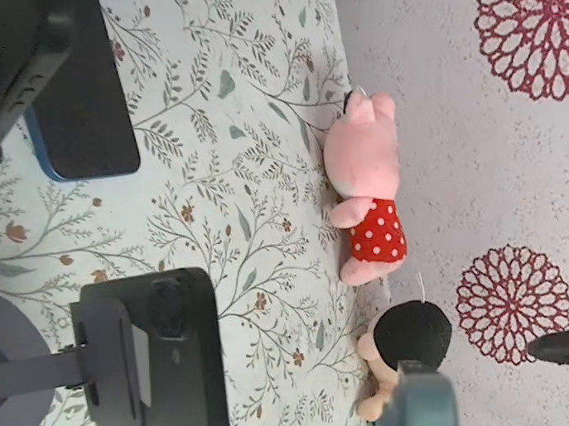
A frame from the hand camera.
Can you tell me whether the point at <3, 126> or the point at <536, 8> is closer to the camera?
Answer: the point at <3, 126>
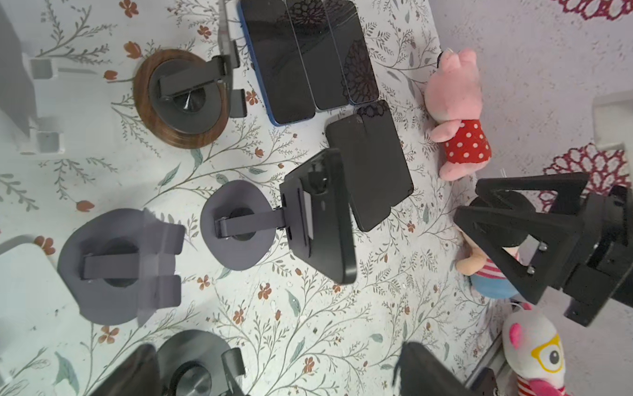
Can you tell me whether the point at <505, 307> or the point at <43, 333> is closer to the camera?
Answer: the point at <43, 333>
